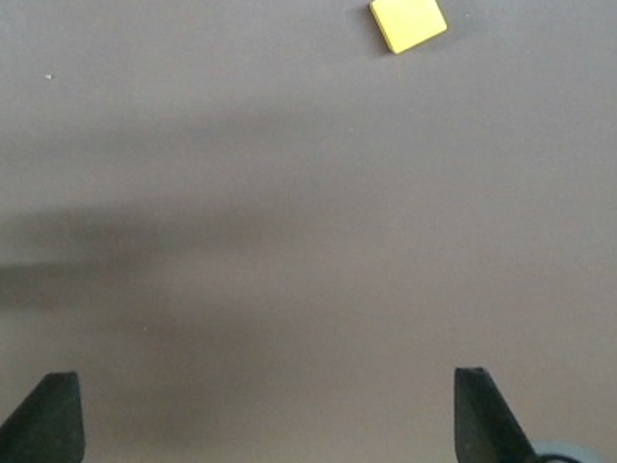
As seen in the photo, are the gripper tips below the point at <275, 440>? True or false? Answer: False.
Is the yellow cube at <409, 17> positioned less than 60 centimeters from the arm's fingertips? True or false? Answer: True.
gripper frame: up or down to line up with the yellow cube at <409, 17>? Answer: Up.
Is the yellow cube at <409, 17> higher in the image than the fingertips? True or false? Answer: True.
